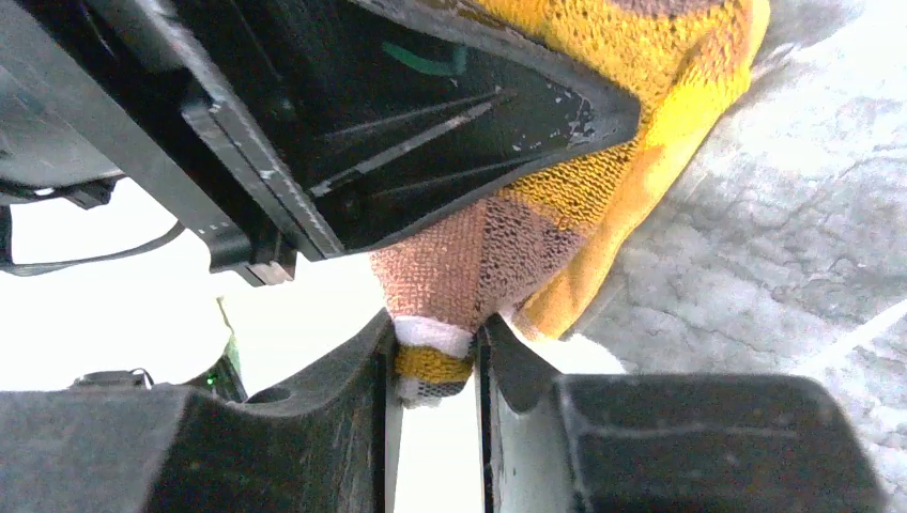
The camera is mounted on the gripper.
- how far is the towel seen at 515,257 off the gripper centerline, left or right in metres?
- Best guess: 0.020m right.
